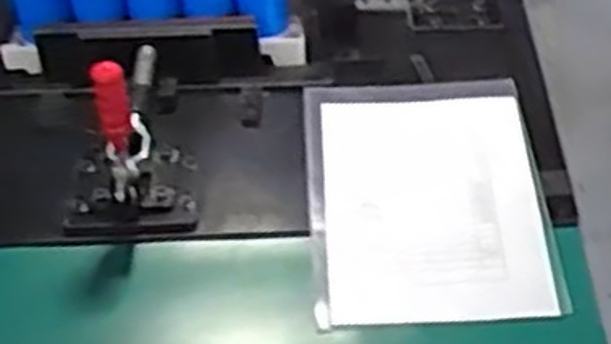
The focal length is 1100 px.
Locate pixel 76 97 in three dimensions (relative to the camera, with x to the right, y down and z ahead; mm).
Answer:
(-173, -57, 847)

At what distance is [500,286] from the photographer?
0.72 meters

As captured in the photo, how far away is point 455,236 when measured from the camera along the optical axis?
0.75m

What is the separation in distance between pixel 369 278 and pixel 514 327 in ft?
0.33

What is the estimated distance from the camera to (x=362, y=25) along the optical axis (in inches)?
36.33

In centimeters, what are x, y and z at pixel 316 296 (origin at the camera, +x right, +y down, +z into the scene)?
(0.7, 8.2, 72.7)

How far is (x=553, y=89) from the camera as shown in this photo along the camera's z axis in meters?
0.86

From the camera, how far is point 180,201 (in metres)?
0.77

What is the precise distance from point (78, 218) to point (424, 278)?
23.9 cm

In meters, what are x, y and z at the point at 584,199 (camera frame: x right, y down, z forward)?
(0.199, 0.020, 0.772)

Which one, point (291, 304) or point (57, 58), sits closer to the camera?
point (291, 304)

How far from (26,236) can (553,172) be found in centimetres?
37.1

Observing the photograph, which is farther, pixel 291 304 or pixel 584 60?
pixel 584 60

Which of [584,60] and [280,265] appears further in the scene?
[584,60]

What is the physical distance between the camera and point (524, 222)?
0.75 metres

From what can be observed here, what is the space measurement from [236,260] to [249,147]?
0.330 feet

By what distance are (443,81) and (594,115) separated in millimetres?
121

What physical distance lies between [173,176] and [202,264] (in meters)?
0.07

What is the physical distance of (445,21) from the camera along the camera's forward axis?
2.988 feet

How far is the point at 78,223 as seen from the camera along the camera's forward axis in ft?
2.51

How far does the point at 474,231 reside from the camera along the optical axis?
0.75 metres
